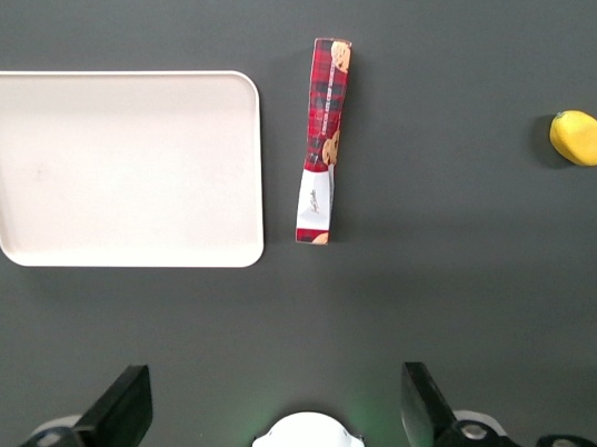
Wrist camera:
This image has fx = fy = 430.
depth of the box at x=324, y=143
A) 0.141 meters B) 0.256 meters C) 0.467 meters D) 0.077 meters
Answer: C)
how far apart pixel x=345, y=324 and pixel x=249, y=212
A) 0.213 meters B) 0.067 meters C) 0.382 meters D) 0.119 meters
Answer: A)
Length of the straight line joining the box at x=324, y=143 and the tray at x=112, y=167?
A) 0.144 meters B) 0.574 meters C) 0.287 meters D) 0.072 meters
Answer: C)
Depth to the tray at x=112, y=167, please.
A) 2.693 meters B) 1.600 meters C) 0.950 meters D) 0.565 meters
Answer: D)
